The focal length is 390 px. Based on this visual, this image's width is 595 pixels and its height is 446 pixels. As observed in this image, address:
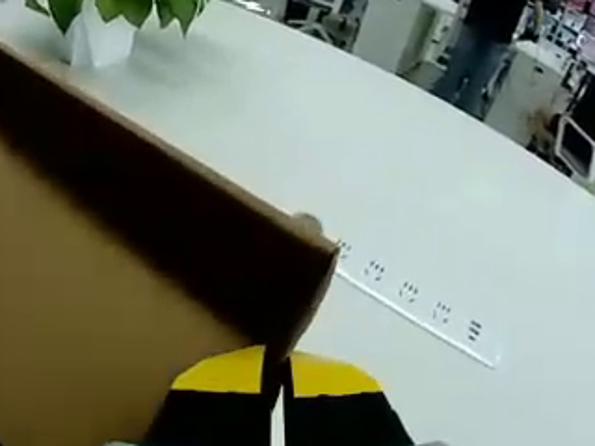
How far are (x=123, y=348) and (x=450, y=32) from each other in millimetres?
2981

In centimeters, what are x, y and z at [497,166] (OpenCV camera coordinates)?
(37.5, -9.7, 66.0)

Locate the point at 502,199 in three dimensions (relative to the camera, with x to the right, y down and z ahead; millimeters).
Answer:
(336, -30, 579)

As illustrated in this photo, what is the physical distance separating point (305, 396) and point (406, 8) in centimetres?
308.8

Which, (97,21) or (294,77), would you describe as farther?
(294,77)

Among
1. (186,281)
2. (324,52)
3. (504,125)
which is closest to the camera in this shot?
(186,281)

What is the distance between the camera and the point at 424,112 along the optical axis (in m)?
0.736

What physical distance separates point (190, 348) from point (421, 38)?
335.7cm

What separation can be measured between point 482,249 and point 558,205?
0.310 meters

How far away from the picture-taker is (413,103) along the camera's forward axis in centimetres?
75.8

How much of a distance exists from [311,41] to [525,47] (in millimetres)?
2314

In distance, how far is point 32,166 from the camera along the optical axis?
0.541ft

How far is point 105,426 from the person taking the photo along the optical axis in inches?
5.05

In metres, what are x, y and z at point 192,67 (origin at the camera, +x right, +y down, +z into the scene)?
(-0.179, -0.265, 0.617)

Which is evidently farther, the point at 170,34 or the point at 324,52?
the point at 324,52

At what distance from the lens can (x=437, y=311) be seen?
0.378m

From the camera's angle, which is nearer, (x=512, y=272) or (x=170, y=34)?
(x=512, y=272)

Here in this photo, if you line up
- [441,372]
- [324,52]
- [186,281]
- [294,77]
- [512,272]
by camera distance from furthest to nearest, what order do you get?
[324,52], [294,77], [512,272], [441,372], [186,281]

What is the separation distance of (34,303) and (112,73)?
0.516m

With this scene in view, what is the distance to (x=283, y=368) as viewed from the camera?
0.359 ft

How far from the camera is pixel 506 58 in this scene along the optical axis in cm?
229.7

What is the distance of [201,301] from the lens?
0.147 m

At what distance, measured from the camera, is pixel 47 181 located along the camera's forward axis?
0.533 feet
